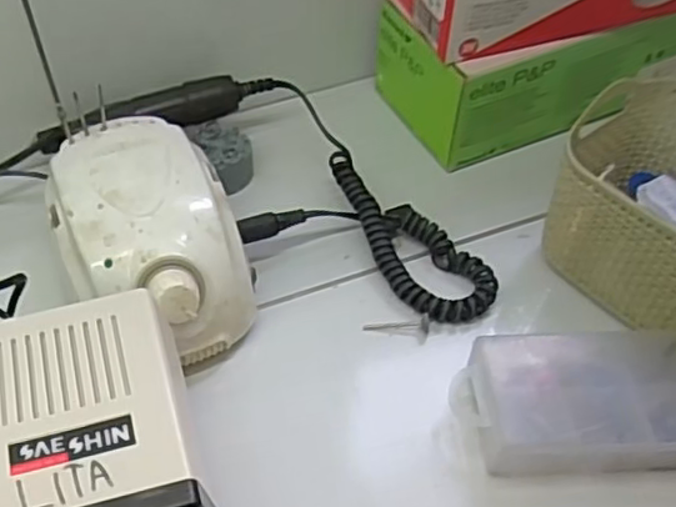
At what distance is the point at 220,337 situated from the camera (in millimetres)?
405

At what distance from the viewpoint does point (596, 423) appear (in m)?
0.367

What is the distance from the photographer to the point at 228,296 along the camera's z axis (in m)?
0.401

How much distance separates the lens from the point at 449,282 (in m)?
0.461

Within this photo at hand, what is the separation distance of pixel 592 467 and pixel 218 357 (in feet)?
0.709

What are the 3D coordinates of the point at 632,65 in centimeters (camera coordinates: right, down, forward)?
(20.1, -12.3, 55.8)

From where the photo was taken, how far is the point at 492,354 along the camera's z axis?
39.4 cm

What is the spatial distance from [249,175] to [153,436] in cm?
27.9

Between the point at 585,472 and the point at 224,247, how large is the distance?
228 millimetres

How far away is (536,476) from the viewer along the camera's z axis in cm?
37.3

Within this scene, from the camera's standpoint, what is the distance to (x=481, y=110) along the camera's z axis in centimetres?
50.9

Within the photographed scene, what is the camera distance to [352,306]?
451 millimetres

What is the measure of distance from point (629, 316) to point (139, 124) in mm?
313

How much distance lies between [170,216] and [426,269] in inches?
6.81

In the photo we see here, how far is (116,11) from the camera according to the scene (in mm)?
562

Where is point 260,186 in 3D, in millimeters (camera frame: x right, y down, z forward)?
(-60, -44, 530)

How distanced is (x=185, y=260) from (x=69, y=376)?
0.335 feet

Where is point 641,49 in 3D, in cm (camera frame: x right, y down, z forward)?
(20.0, -13.0, 54.2)
